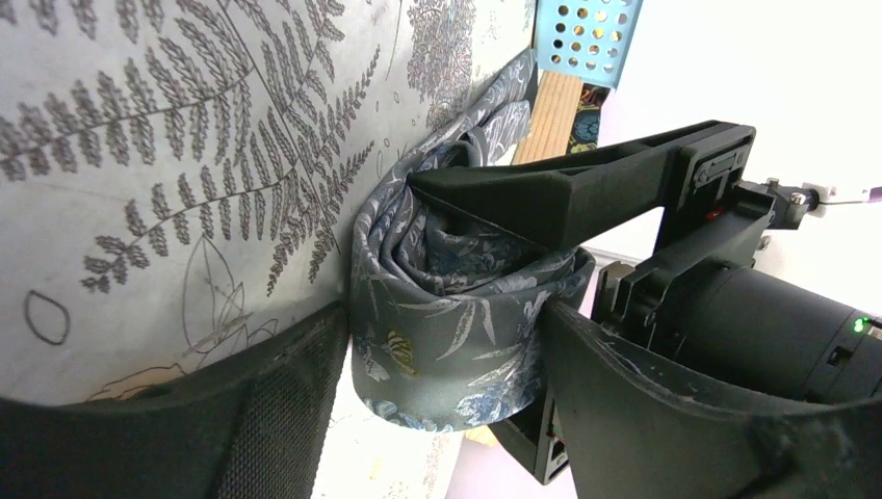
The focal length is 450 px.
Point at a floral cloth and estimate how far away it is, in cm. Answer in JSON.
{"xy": [451, 285], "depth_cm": 14.2}
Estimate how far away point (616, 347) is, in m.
0.100
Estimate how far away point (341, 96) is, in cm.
12.0
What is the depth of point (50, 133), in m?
0.056
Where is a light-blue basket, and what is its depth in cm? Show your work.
Position in the image: (582, 26)
Opposite edges: (535, 44), (629, 44)
Span in pixels = 629 - 535 = 94 px
Physical span ~ 8.0 cm
Depth = focal length * physical span / span in pixels = 450 * 8.0 / 94 = 38.3 cm
